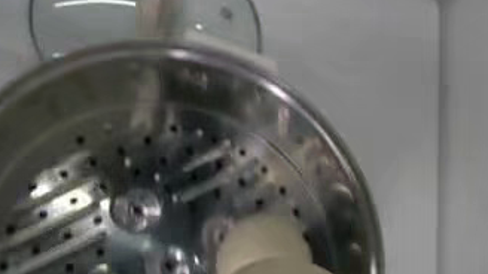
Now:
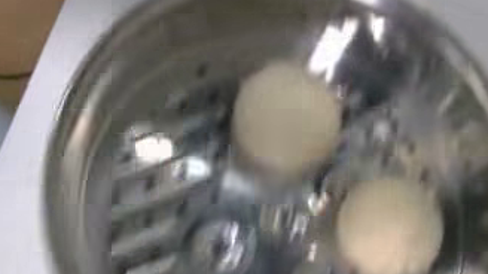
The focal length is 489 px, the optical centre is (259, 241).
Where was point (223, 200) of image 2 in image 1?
[109, 255]
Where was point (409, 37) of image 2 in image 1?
[262, 95]
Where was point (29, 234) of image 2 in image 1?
out of view
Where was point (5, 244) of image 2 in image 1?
out of view
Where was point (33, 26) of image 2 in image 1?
out of view
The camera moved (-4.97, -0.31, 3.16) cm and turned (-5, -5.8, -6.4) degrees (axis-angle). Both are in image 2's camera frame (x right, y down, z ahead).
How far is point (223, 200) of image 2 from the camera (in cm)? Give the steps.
Same point in image 1: (109, 255)
Lens distortion: small
Corrected for the turn = (109, 255) rotated by (5, 5.8, 6.4) degrees = (163, 199)
Parallax in x = 163 − 223 = -60 px
Pixels from centre = 163 − 259 = -96 px
Depth = (focal length × move right − pixels from centre × move ahead) ÷ parallax = (489 × (-4.97) − (-96) × 3.16) ÷ (-60) = (-2430.33 − (-303.36)) ÷ (-60) = -2126.97 ÷ (-60) = 35.4 cm
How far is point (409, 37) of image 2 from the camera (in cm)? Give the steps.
Same point in image 1: (262, 95)
Lens distortion: small
Corrected for the turn = (262, 95) rotated by (5, 5.8, 6.4) degrees = (332, 50)
Parallax in x = 332 − 409 = -77 px
Pixels from centre = 332 − 259 = 73 px
Depth = (focal length × move right − pixels from centre × move ahead) ÷ parallax = (489 × (-4.97) − 73 × 3.16) ÷ (-77) = (-2430.33 − 230.68) ÷ (-77) = -2661.01 ÷ (-77) = 34.6 cm
